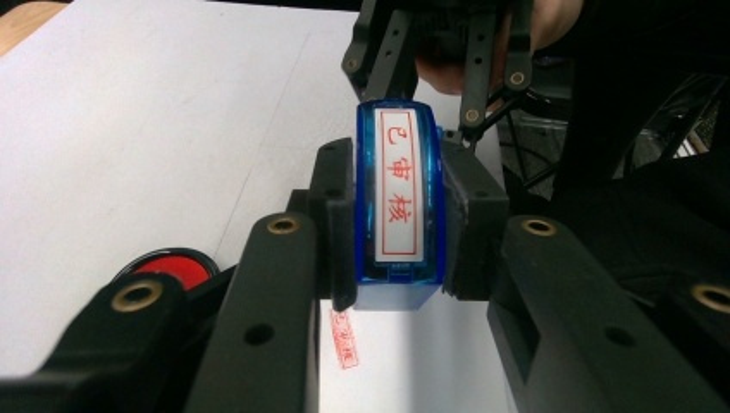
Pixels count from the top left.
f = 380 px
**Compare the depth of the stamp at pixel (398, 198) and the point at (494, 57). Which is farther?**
The point at (494, 57)

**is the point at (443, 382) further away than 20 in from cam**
No

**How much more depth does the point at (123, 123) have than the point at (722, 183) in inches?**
2.1 in

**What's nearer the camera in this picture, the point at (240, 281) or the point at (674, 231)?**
The point at (240, 281)

